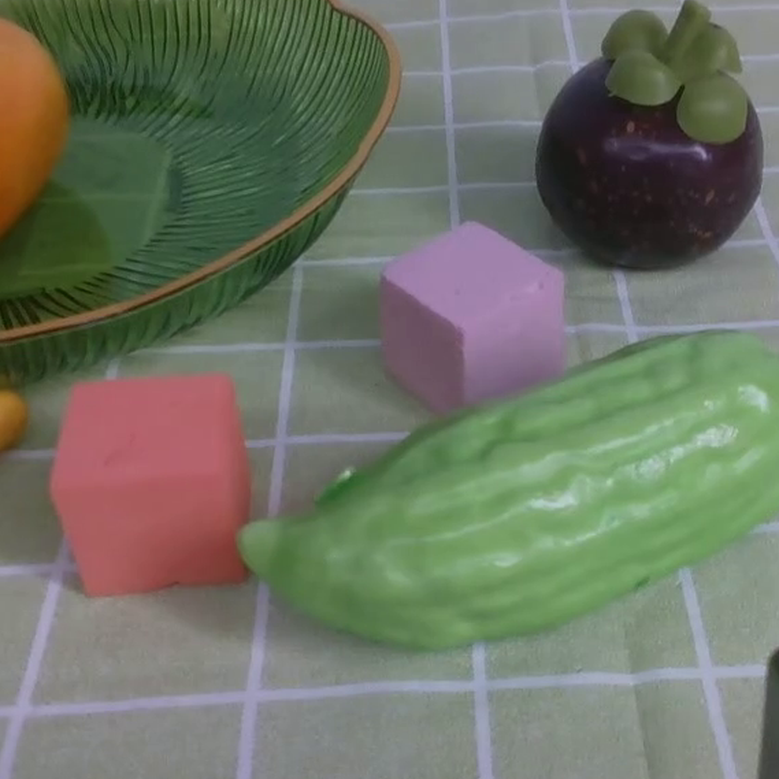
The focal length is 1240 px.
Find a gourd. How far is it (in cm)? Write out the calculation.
Pixel: (581, 485)
Opposite edges: (498, 401), (581, 614)
Size in pixels = √((581 - 498)² + (614 - 401)²) = 229 px
Actual size ≈ 4.9 cm
Distance from the camera = focal length × actual size / size in pixels = 1240 × 4.9 / 229 = 26.5 cm
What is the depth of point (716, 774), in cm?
24.9
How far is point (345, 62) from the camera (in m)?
0.416
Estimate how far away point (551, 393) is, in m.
0.261
